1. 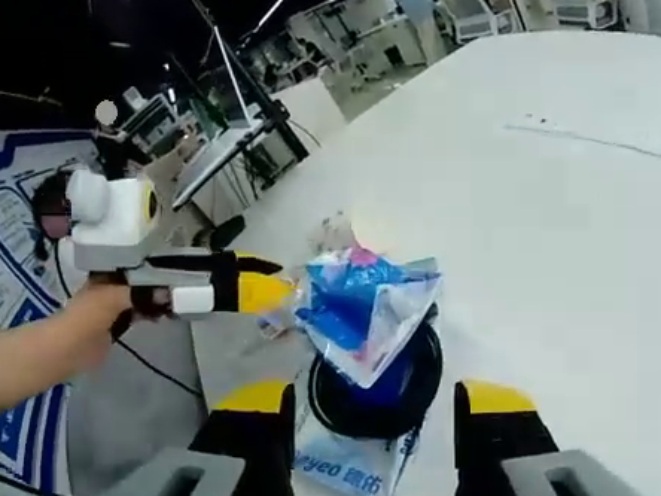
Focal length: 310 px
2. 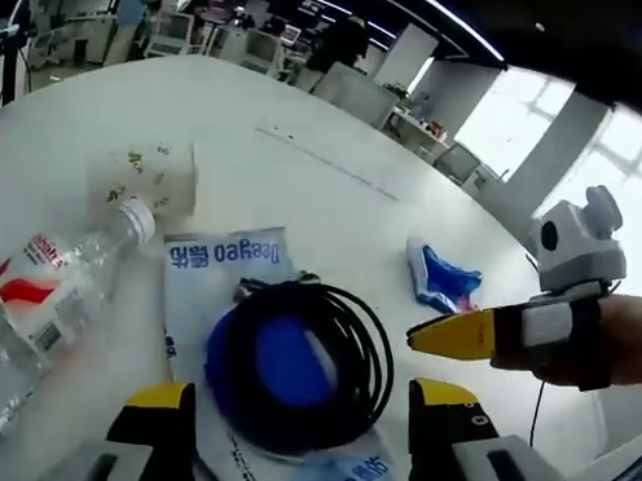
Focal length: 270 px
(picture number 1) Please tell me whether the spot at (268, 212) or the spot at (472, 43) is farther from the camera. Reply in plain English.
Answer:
The more distant is the spot at (472, 43).
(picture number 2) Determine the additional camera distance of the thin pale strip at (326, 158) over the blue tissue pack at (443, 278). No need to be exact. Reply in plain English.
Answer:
About 15 cm.
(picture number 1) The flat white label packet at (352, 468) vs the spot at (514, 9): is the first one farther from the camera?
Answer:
no
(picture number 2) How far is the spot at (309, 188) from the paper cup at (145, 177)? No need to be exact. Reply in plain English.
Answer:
Straight line: 23 cm.
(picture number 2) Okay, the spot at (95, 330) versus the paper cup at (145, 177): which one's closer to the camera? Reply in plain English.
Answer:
Should be the spot at (95, 330).
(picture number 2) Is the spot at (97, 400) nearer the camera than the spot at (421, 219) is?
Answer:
yes
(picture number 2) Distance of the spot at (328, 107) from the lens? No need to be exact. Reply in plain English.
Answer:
Depth: 86 cm.
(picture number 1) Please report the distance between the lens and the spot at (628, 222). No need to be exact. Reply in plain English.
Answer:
Roughly 19 cm from the viewpoint.
